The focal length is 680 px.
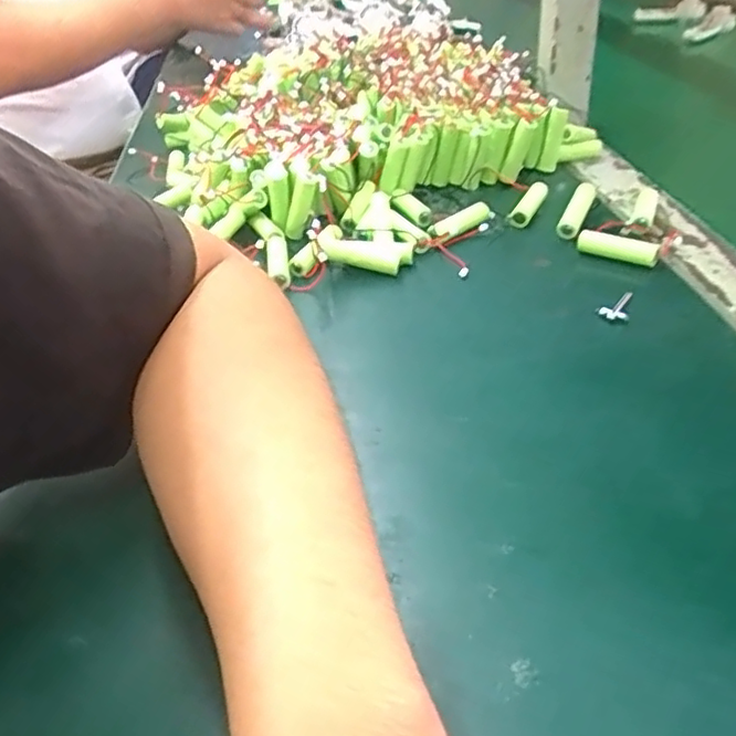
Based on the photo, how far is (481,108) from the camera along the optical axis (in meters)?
0.54

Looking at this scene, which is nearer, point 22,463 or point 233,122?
point 22,463

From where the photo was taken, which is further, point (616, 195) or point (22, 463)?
point (616, 195)

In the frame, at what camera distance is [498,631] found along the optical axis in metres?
0.25

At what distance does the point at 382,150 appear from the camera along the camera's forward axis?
0.53 metres

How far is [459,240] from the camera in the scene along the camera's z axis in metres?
0.48

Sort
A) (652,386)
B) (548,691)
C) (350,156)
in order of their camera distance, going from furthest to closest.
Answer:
1. (350,156)
2. (652,386)
3. (548,691)

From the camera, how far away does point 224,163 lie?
0.50 m

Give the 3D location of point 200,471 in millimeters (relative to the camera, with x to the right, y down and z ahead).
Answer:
(-59, 37, 241)

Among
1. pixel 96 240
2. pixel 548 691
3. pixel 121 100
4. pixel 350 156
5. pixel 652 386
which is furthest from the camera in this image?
pixel 121 100

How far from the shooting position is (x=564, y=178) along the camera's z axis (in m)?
0.59

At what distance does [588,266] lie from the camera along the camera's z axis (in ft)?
1.50

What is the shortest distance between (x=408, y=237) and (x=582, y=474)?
21.2 cm

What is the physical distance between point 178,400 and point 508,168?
0.41 m

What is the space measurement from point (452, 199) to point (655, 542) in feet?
1.11

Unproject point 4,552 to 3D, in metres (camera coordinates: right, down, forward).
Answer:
(-0.158, 0.080, 0.296)

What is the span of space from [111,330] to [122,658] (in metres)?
0.12

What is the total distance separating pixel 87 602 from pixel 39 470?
0.06 metres

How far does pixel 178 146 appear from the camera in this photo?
2.173 feet

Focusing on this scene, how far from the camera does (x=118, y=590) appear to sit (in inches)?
10.73

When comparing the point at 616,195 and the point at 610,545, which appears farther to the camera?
the point at 616,195

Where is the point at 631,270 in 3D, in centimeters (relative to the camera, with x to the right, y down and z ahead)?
(17.5, -6.5, 45.2)

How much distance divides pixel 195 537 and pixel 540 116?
43.8 centimetres
